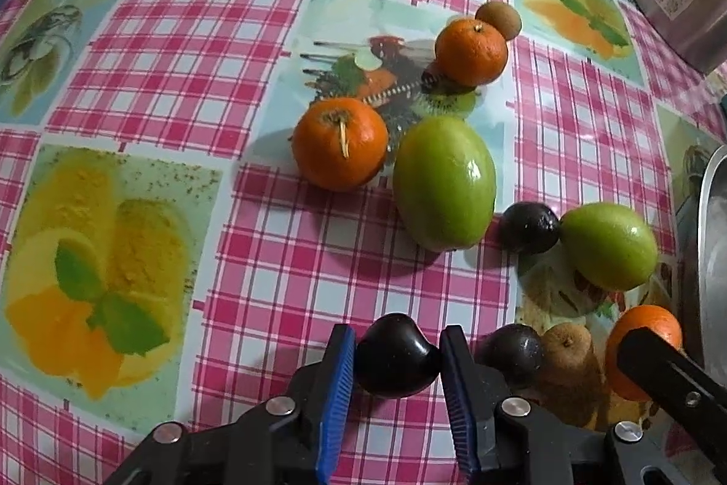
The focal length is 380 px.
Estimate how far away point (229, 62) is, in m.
0.159
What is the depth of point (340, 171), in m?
0.130
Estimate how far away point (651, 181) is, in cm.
19.5
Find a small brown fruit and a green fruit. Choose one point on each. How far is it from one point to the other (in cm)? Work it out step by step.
Small brown fruit: pixel (500, 14), depth ≈ 17.6 cm
Green fruit: pixel (442, 170), depth ≈ 12.6 cm
Gap in the image plane ≈ 10.8 cm
Depth gap = 17.6 - 12.6 = 5.0 cm
Straight-line distance = sqrt(gap in the image plane^2 + depth gap^2) = sqrt(10.8^2 + 5.0^2) = 11.9 cm
